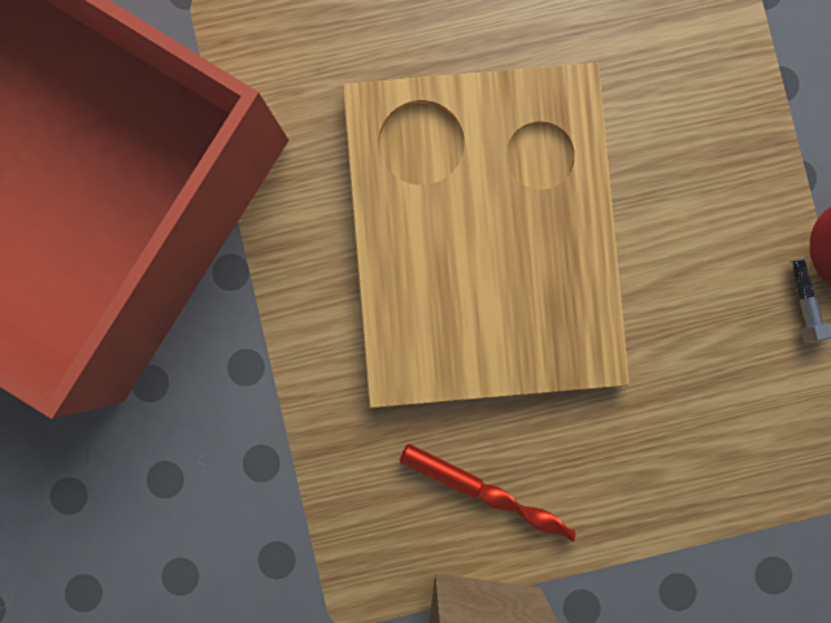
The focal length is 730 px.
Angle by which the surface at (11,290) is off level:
0°
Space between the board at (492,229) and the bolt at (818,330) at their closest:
9 centimetres
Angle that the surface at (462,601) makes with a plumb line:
0°
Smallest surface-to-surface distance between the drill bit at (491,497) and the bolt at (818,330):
14 centimetres
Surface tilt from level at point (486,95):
0°
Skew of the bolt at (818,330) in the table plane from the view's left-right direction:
77°
